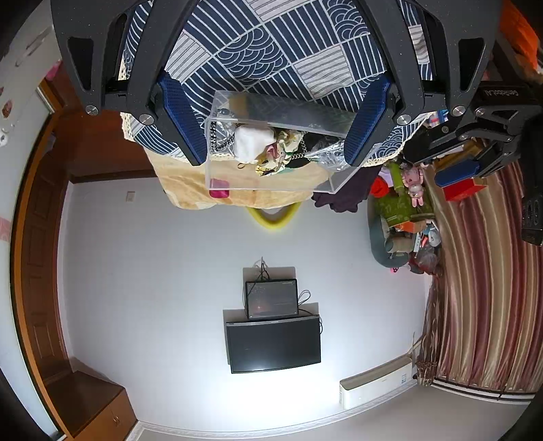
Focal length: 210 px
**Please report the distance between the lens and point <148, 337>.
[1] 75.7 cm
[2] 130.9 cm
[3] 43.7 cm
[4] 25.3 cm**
[2] 130.9 cm

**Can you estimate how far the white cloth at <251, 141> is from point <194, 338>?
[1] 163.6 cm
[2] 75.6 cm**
[1] 163.6 cm

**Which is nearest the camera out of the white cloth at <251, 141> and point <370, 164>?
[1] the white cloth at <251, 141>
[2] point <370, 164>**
[1] the white cloth at <251, 141>

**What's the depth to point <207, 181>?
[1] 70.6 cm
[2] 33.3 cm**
[2] 33.3 cm

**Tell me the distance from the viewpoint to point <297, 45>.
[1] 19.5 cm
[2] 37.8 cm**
[1] 19.5 cm

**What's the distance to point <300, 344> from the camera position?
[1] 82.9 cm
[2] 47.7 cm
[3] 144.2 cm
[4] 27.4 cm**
[3] 144.2 cm

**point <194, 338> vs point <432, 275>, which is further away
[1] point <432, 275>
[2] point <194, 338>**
[1] point <432, 275>

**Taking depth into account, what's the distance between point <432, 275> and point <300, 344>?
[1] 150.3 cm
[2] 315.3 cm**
[1] 150.3 cm

